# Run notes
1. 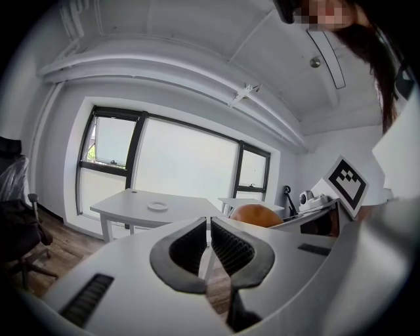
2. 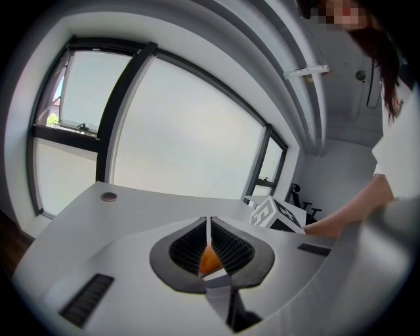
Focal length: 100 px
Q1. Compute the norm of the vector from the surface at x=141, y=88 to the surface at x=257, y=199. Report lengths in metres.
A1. approx. 1.45 m

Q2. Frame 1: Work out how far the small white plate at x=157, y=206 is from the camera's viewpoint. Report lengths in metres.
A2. approx. 0.63 m

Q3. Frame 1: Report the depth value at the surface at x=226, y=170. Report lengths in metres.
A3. approx. 1.70 m

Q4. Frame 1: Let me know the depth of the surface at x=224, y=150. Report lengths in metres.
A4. approx. 1.68 m

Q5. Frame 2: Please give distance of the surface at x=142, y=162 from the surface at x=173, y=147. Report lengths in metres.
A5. approx. 0.28 m

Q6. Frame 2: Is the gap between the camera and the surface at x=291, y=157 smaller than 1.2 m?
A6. nope

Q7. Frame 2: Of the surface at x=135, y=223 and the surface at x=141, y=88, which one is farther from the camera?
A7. the surface at x=141, y=88

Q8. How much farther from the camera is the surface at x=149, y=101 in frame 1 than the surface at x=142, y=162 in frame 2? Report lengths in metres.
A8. 0.24 m

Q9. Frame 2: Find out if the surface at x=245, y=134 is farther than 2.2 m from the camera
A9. nope

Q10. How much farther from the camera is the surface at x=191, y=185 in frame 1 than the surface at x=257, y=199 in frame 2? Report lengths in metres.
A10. 0.51 m

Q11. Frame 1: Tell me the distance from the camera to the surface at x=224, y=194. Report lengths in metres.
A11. approx. 1.69 m

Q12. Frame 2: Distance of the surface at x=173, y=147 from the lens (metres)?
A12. approx. 0.79 m

